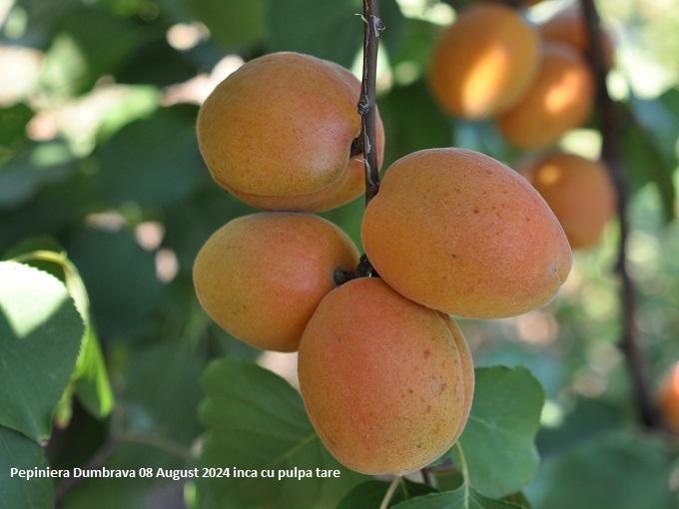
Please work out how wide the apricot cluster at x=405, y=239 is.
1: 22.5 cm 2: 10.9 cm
2: 10.9 cm
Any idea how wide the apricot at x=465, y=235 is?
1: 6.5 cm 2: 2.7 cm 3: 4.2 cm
3: 4.2 cm
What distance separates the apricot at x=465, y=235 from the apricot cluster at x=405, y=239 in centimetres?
1.6 cm
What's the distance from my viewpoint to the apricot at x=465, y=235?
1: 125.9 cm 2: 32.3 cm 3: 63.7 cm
2: 32.3 cm
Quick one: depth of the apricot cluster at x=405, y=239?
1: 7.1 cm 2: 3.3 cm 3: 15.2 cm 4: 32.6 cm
4: 32.6 cm
